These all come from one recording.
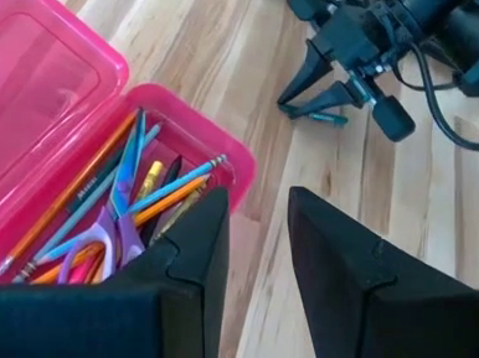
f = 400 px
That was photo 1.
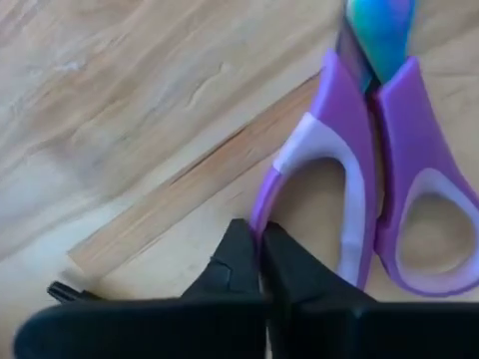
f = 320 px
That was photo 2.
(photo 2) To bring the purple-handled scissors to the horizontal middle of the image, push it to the left.
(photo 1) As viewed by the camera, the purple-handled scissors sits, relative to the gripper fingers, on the left.
